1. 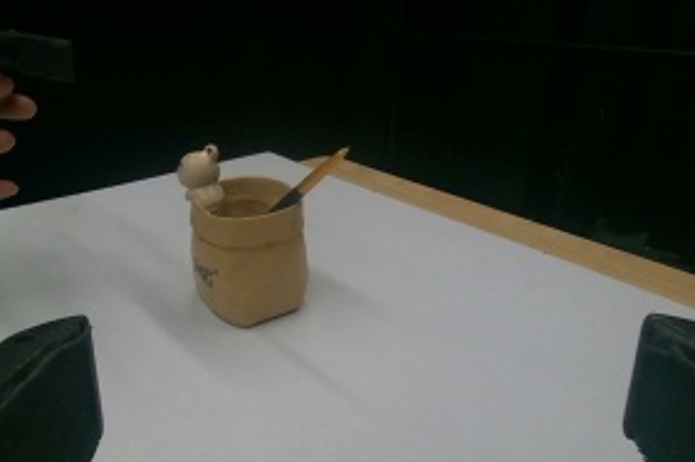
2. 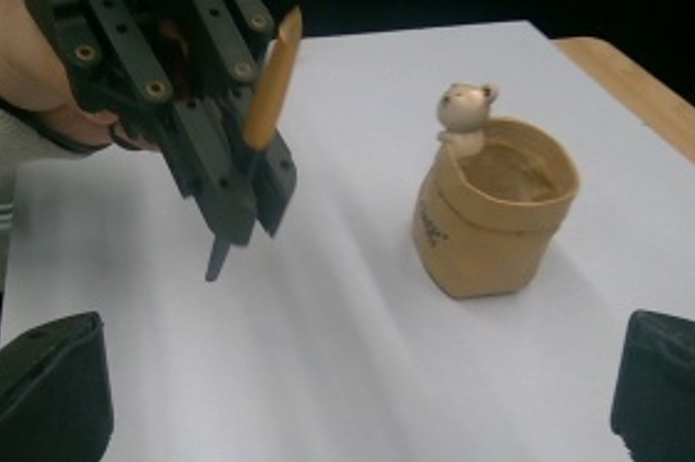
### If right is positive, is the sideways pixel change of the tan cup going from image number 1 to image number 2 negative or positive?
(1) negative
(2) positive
(2)

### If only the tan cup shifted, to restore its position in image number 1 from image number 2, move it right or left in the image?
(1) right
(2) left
(2)

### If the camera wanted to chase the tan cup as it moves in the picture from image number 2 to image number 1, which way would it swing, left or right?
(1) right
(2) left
(2)

